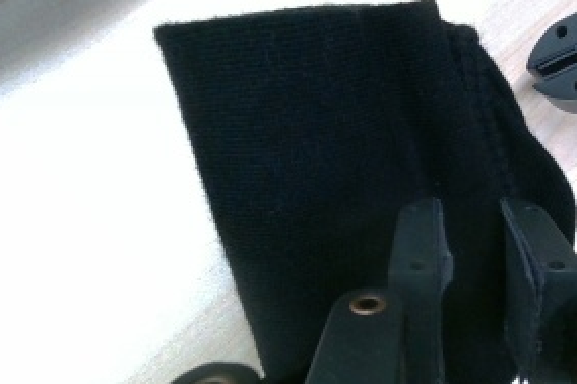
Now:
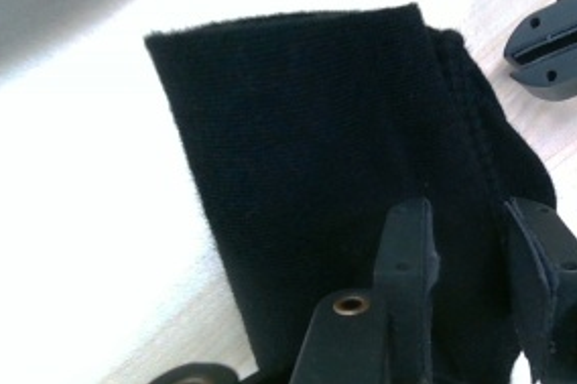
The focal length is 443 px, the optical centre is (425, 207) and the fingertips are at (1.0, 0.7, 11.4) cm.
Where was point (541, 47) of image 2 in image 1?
[569, 57]
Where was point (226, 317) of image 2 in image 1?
[235, 332]
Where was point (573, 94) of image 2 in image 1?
out of view
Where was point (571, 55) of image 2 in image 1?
out of view
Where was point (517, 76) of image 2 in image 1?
[541, 87]
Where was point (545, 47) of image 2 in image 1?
[573, 57]
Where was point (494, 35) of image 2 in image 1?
[517, 36]
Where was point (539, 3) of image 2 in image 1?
[565, 2]
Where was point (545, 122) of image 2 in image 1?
[570, 133]
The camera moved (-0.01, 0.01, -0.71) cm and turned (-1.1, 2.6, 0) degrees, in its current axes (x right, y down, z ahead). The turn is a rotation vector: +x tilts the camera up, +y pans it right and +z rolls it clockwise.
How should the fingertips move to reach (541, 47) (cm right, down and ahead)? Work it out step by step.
Same point in image 1: (569, 57)
Lens distortion: small
With the camera's turn undone = (569, 57) rotated by (1.1, -2.6, 0) degrees = (548, 50)
Disparity in x = 548 − 541 = 7 px, too small to triangulate
Depth ≈ 12.3 cm
Right of the camera = (x − centre x) × depth ÷ focal length = (541 − 425) × 12.3 ÷ 443 = 3.2 cm
Down from the camera = (y − centre y) × depth ÷ focal length = (47 − 207) × 12.3 ÷ 443 = -4.4 cm
Offset = (right, down, depth) − fingertips = (3.2, -4.4, 12.3) − (1.0, 0.7, 11.4) = (2.2, -5.1, 0.9) cm
If I closed now, would that point be between the fingertips? no
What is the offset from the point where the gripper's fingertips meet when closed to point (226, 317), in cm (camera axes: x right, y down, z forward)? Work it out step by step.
Same point in image 1: (235, 332)
Lens distortion: small
With the camera's turn undone = (235, 332) rotated by (1.1, -2.6, 0) degrees = (212, 325)
Disparity in x = 212 − 226 = -14 px
Pixels from centre = 212 − 425 = -213 px
Depth = (focal length × move right − pixels from centre × move ahead) ÷ disparity = (443 × (-0.01) − (-213) × (-0.71)) ÷ (-14) = (-4.43 − 151.23) ÷ (-14) = -155.66 ÷ (-14) = 11.1 cm
Right of the camera = (x − centre x) × depth ÷ focal length = (226 − 425) × 11.1 ÷ 443 = -5.0 cm
Down from the camera = (y − centre y) × depth ÷ focal length = (317 − 207) × 11.1 ÷ 443 = 2.8 cm
Offset = (right, down, depth) − fingertips = (-5.0, 2.8, 11.1) − (1.0, 0.7, 11.4) = (-6.0, 2.1, -0.3) cm
If I closed now, would that point be between the fingertips? no
